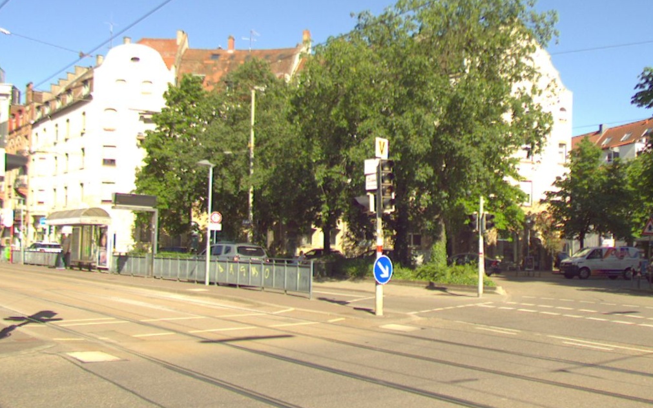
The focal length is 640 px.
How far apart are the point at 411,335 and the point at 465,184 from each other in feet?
54.1

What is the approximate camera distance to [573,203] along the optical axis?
43.8m

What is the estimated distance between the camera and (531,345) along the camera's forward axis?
10.5m

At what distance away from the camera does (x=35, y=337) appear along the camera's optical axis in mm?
11051

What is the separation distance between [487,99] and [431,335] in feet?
47.1

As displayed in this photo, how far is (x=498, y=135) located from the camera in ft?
80.9

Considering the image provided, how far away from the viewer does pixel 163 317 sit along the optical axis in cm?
1479

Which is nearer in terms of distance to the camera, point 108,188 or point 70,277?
point 70,277

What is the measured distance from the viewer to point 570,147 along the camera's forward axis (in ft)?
178

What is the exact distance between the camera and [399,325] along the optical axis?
1300cm

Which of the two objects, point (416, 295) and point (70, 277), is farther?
point (70, 277)

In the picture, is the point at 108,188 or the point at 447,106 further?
the point at 108,188

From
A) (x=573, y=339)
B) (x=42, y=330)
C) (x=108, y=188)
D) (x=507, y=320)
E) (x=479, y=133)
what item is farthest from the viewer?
(x=108, y=188)

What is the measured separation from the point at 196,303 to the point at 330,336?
297 inches

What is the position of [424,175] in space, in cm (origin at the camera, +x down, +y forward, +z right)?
(-100, 2375, 365)

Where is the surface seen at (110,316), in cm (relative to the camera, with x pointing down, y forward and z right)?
(247, 1477, -483)

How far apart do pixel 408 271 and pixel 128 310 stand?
1635 cm

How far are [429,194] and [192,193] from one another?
66.2 ft

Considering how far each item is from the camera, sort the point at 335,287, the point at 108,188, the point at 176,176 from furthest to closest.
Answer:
the point at 108,188 > the point at 176,176 > the point at 335,287

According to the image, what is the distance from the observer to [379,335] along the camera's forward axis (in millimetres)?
11651

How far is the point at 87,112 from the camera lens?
64757mm

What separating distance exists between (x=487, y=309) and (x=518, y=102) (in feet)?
39.9

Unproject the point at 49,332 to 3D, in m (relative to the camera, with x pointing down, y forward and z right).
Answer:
(2.29, 12.01, -5.01)
